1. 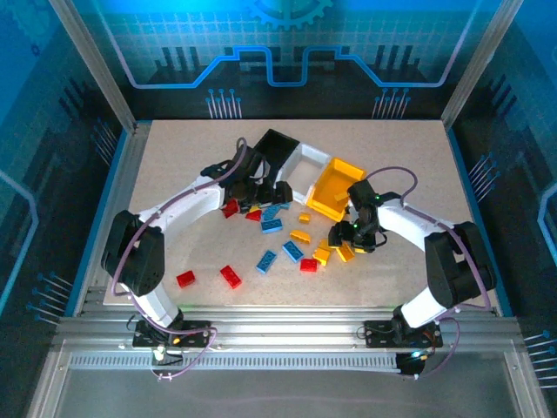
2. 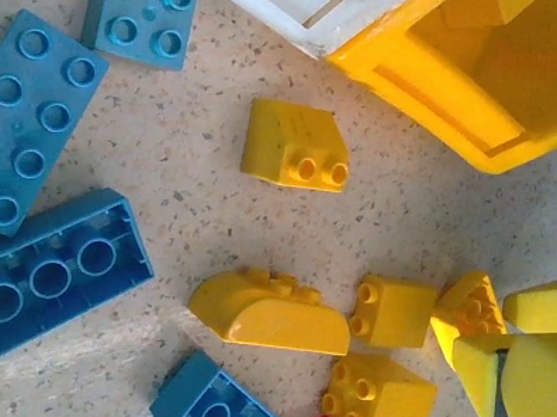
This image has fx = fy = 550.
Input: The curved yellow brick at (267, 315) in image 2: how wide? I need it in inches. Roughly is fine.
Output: 1 in
